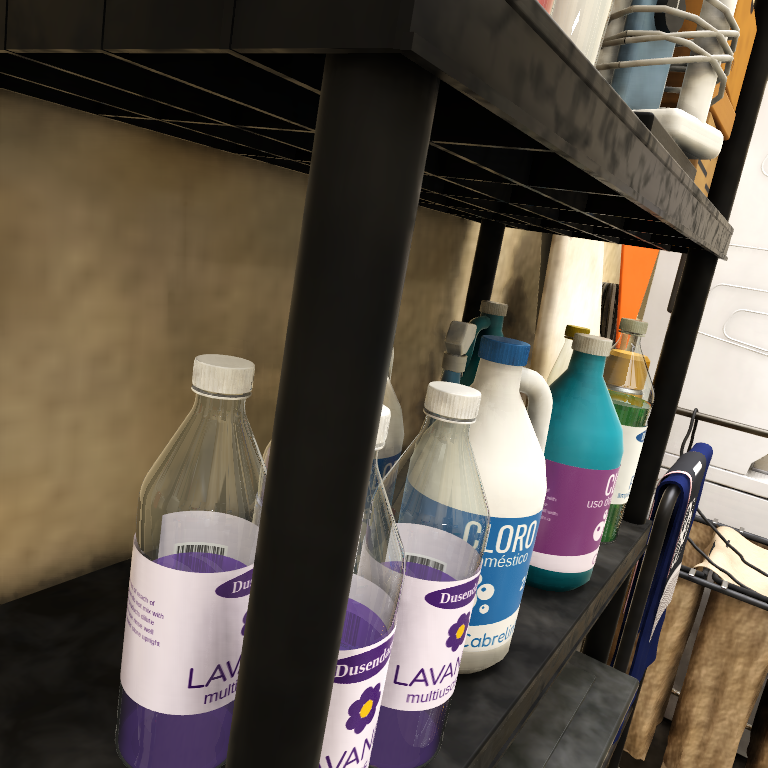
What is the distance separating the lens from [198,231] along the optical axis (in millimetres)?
664

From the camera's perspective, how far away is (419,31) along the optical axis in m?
0.202

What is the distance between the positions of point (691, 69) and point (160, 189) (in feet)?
1.721

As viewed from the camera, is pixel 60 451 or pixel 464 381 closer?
pixel 60 451

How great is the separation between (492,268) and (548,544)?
1.756 feet

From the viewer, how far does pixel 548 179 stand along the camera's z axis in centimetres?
48.1

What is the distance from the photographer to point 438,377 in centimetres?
120.4

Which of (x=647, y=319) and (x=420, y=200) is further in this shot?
(x=647, y=319)

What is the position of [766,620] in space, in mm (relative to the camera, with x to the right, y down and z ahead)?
(837, 518, 1437)

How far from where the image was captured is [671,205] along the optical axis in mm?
563

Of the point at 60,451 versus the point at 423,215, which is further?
the point at 423,215

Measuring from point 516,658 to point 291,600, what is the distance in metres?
0.430

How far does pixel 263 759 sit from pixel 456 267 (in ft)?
3.169

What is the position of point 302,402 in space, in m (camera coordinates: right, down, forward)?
(-0.030, 0.007, 0.242)

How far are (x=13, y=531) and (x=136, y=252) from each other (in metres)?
0.272

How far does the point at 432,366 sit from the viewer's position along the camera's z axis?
1.173 metres

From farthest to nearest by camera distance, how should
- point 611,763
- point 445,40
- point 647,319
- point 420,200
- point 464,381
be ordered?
point 647,319
point 611,763
point 464,381
point 420,200
point 445,40

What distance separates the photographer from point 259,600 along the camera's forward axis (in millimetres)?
263

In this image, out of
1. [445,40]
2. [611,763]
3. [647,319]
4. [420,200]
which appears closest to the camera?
[445,40]

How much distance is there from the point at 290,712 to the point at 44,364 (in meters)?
0.418

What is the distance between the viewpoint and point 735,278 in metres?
1.841

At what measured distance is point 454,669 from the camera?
1.496ft

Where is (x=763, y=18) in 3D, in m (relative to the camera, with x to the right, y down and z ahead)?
(0.502, -0.483, 0.868)
